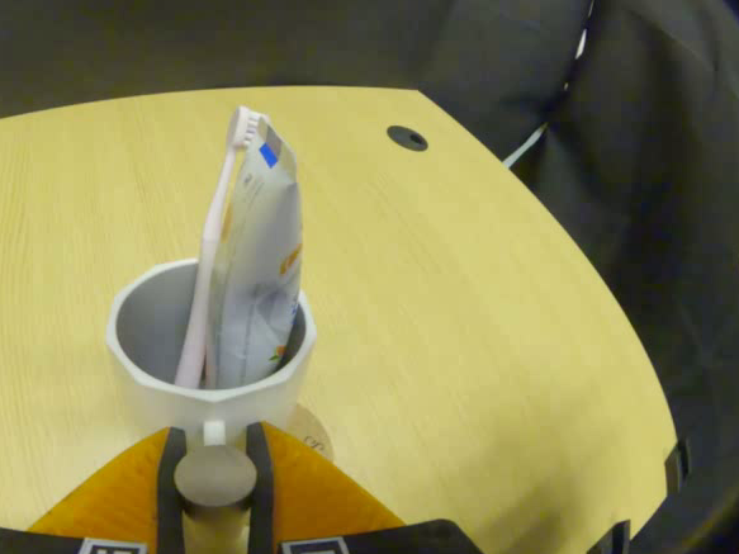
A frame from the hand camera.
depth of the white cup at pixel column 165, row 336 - 16.1 centimeters
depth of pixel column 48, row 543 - 4.7 centimeters
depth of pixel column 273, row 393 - 13.2 centimeters
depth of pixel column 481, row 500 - 33.6 centimeters
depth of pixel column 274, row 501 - 9.1 centimeters
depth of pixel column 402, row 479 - 32.4 centimeters
